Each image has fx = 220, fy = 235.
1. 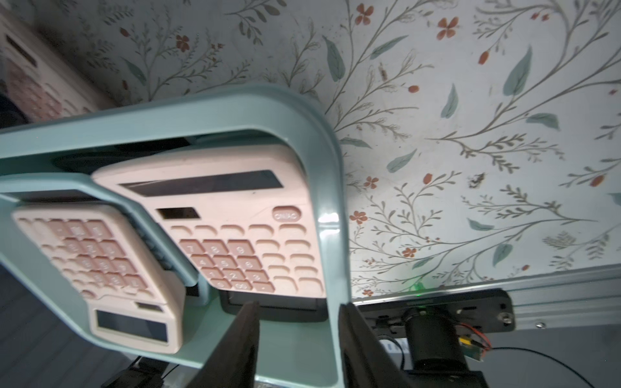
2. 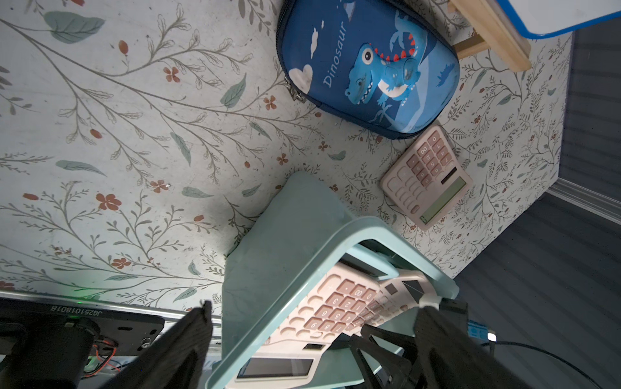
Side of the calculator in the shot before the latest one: left.
